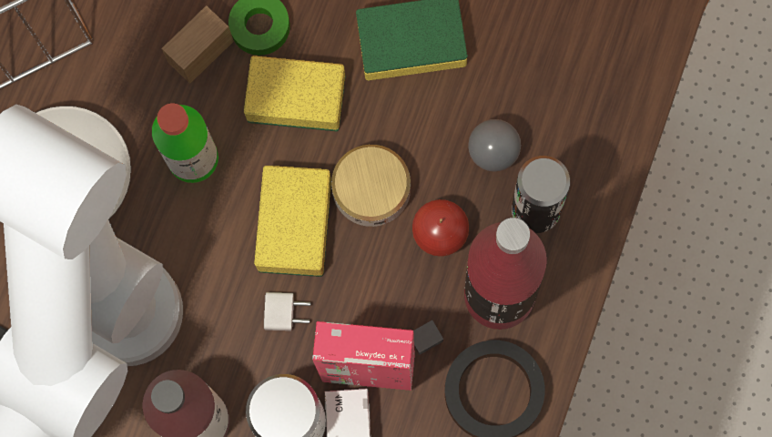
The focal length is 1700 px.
Between the charger at (281, 311) and the block at (198, 44), the distance is 0.31 m.
The actual distance between point (323, 128) and point (393, 66) is close to 0.10 m.
The charger at (281, 311) lies at roughly 1.81 m from the camera.
The box at (364, 355) lies at roughly 1.65 m from the camera.
How much farther point (572, 183) is than point (140, 278) from the camera: 0.25 m.
